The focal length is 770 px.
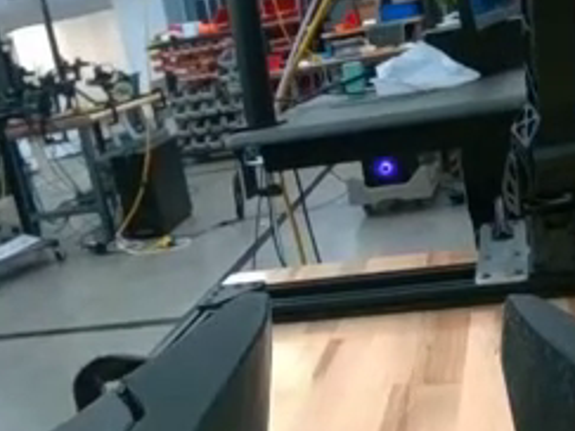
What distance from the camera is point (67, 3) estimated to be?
4.99 meters

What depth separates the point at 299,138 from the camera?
4.025 ft

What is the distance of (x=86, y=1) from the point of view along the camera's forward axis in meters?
5.00

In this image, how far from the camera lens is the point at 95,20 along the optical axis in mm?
5020

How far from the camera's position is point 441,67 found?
134.5cm

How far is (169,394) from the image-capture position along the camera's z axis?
2.90 inches

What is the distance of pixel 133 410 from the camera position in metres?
0.07
